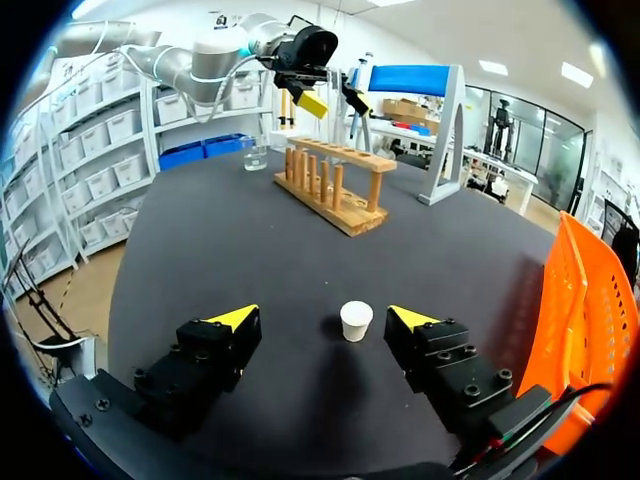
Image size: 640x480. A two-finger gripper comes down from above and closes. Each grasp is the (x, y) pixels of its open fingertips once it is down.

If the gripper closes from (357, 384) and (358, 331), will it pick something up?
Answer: No

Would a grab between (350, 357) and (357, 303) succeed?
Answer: Yes

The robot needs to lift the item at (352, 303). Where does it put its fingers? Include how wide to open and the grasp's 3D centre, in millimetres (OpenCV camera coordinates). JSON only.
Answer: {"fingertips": [[324, 321], [382, 333]], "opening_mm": 43, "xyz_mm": [21, 68, 140]}

